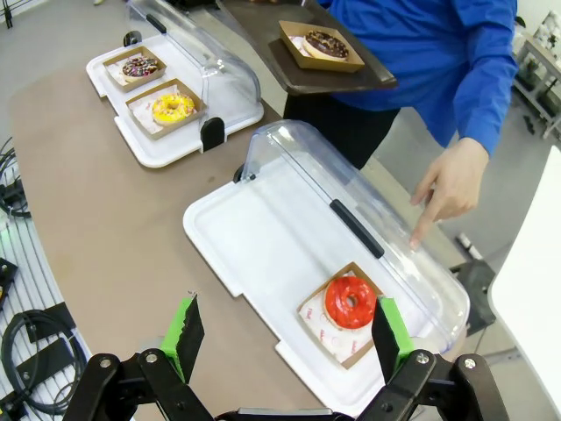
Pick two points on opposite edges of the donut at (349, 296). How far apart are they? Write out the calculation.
Actual size ≈ 8.8 cm
Edge pixels: (350, 276), (350, 328)
Size in pixels = 328 - 276 = 52 px
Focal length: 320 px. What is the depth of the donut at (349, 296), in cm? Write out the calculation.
Distance from the camera = focal length · actual size / size in pixels = 320 · 8.8 / 52 = 54.2 cm
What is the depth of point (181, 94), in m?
0.658
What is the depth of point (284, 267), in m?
0.552
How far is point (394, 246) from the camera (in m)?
0.400
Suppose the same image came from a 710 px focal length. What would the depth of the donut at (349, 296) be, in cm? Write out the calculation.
Distance from the camera = focal length · actual size / size in pixels = 710 · 8.8 / 52 = 120.2 cm
